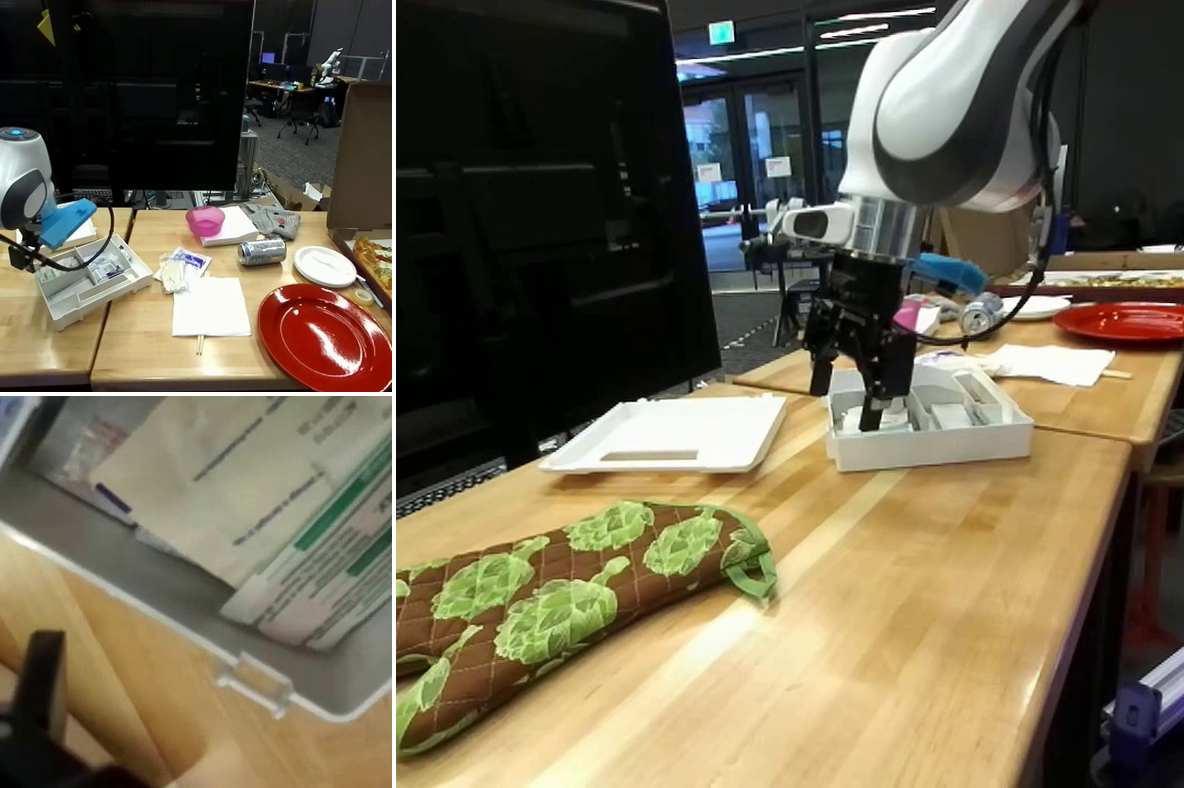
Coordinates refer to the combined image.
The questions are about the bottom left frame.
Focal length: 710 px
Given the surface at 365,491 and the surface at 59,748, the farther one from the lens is the surface at 365,491.
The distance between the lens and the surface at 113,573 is 173 millimetres.
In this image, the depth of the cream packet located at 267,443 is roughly 152 millimetres.
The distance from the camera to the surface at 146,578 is 178 millimetres.
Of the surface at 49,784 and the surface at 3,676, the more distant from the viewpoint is the surface at 3,676.
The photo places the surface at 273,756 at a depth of 252 millimetres.
